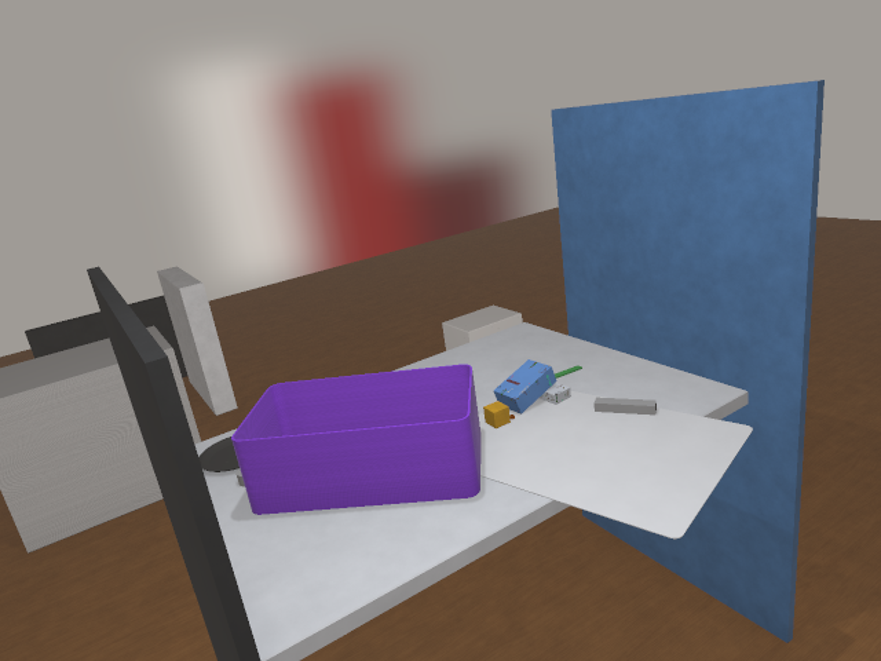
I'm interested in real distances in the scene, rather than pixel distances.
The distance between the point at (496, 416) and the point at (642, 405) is 25.4cm.
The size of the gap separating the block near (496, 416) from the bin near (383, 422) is 2.8cm.
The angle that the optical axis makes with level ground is 19°.
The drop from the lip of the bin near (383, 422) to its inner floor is 12.7cm.
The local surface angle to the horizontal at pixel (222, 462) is 4°.
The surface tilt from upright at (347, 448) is 0°.
